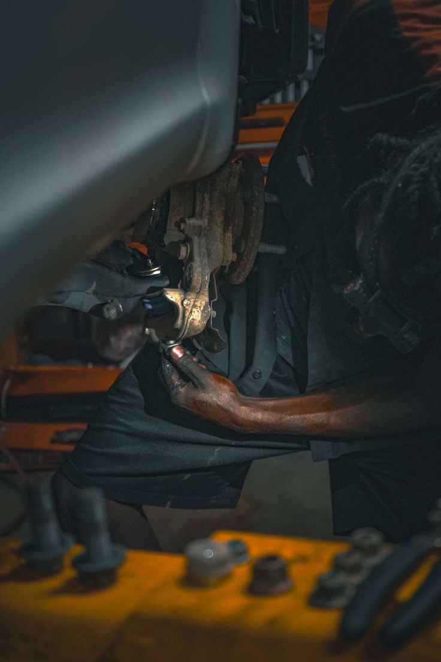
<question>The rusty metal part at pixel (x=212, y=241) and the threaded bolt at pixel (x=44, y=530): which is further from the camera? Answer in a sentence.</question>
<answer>In this photo, of the rusty metal part at pixel (x=212, y=241) and the threaded bolt at pixel (x=44, y=530), the more distant one is the rusty metal part.</answer>
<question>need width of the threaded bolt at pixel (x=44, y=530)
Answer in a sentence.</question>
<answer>Edge to edge, the threaded bolt at pixel (x=44, y=530) spans 31 mm.</answer>
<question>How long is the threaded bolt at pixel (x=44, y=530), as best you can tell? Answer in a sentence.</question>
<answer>The overall length of the threaded bolt at pixel (x=44, y=530) works out to 78 mm.</answer>
